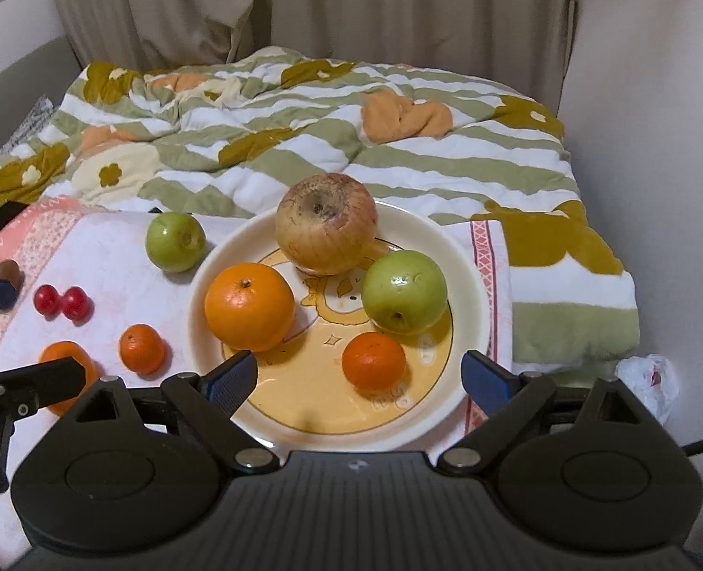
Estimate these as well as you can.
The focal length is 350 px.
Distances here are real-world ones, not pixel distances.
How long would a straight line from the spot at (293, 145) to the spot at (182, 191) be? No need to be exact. I'd say 25 cm.
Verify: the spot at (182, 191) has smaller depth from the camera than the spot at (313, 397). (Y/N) N.
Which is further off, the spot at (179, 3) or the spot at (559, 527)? I think the spot at (179, 3).
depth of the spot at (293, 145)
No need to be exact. Close to 64 cm.
